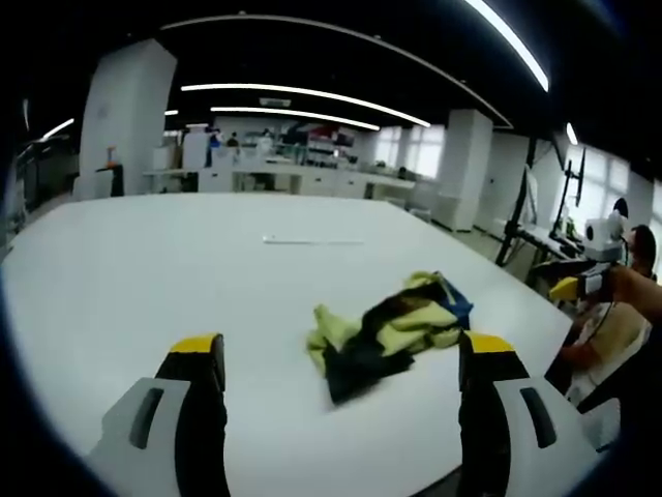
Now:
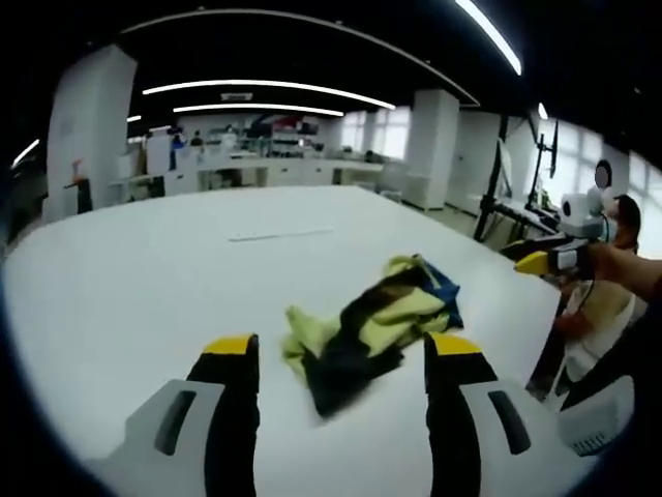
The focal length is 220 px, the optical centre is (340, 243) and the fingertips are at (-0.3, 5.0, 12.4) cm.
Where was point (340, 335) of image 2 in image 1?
[360, 335]
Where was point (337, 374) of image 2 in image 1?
[353, 368]
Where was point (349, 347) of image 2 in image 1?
[366, 345]
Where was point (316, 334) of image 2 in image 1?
[339, 332]
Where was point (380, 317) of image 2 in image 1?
[397, 323]
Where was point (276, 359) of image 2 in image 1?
[300, 351]
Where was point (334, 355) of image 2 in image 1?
[353, 351]
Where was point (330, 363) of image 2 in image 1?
[349, 358]
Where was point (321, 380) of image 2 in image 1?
[338, 372]
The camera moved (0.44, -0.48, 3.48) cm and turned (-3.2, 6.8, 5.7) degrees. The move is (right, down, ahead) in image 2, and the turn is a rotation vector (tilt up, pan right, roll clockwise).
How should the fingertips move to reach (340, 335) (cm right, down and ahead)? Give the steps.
Same point in image 1: (360, 335)
Lens distortion: small
Without the rotation = (360, 335) rotated by (3.2, -6.8, -5.7) degrees = (342, 319)
Parallax in y = 319 - 335 = -16 px
Pixels from centre = 319 - 243 = 76 px
Depth = (focal length * move down - pixels from centre * move ahead) / parallax = (220 * (-0.48) - 76 * 3.48) / (-16) = (-105.6 - 264.48) / (-16) = -370.08 / (-16) = 23.1 cm
Right of the camera ≈ 0.0 cm
Down from the camera ≈ 10.3 cm
Offset = (right, down, depth) - fingertips = (0.0, 10.3, 23.1) - (-0.3, 5.0, 12.4) = (0.3, 5.3, 10.7) cm
Between the fingers? no
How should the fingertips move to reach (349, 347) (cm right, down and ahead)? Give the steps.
Same point in image 1: (366, 345)
Lens distortion: small
Without the rotation = (366, 345) rotated by (3.2, -6.8, -5.7) degrees = (349, 328)
Parallax in y = 328 - 347 = -19 px
Pixels from centre = 328 - 243 = 85 px
Depth = (focal length * move down - pixels from centre * move ahead) / parallax = (220 * (-0.48) - 85 * 3.48) / (-19) = (-105.6 - 295.8) / (-19) = -401.4 / (-19) = 21.1 cm
Right of the camera ≈ 0.9 cm
Down from the camera ≈ 10.7 cm
Offset = (right, down, depth) - fingertips = (0.9, 10.7, 21.1) - (-0.3, 5.0, 12.4) = (1.2, 5.7, 8.7) cm
Between the fingers? no
